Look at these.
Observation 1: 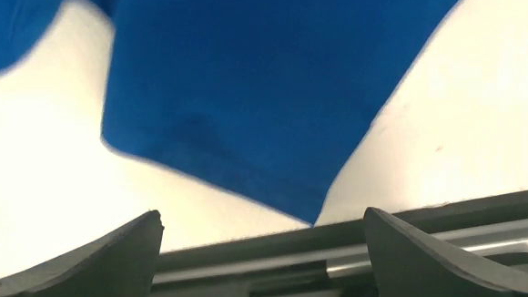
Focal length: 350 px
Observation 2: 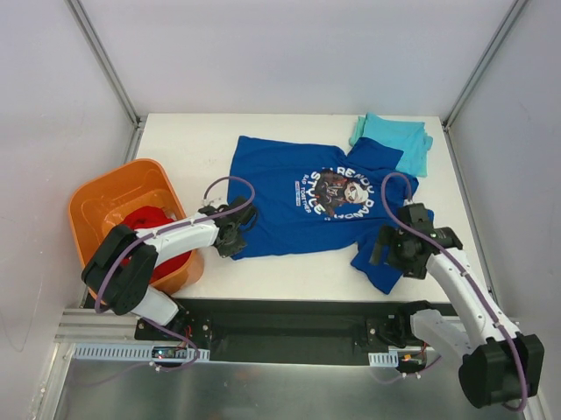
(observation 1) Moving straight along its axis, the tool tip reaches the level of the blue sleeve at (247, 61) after 0.07 meters.
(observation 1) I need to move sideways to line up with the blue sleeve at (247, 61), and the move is 0.01 meters left.
